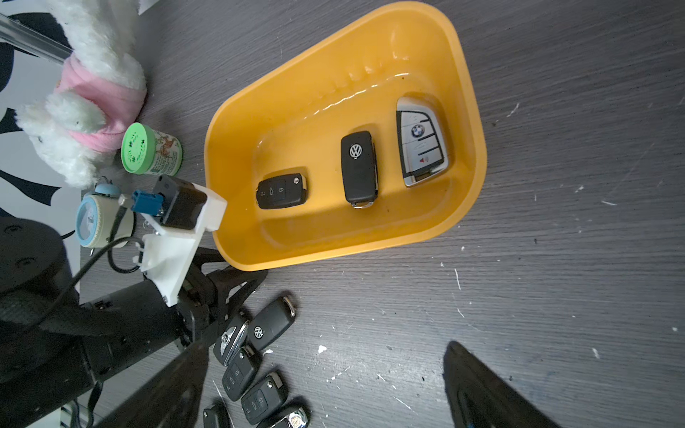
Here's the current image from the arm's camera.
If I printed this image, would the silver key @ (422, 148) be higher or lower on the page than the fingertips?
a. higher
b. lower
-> a. higher
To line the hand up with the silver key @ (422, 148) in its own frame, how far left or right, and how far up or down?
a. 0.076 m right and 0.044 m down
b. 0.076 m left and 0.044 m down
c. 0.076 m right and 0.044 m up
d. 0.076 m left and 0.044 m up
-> c. 0.076 m right and 0.044 m up
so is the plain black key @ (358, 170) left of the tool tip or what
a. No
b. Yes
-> a. No
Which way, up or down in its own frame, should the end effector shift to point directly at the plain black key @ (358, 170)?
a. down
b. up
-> b. up
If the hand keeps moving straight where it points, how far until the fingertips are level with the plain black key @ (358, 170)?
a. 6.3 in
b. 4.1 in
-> a. 6.3 in
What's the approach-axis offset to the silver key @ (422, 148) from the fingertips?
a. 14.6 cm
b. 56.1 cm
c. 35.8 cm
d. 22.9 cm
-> a. 14.6 cm
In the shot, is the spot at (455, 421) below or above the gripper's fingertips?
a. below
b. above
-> a. below
